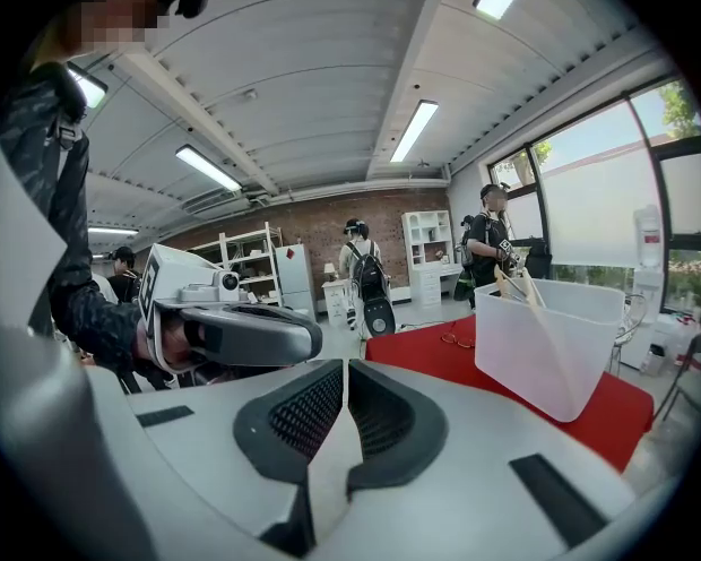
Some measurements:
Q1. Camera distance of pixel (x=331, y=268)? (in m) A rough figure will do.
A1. 3.5 meters.

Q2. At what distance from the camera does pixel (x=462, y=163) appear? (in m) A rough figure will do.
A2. 2.7 meters.

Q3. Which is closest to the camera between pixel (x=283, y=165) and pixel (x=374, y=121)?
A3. Pixel (x=374, y=121).

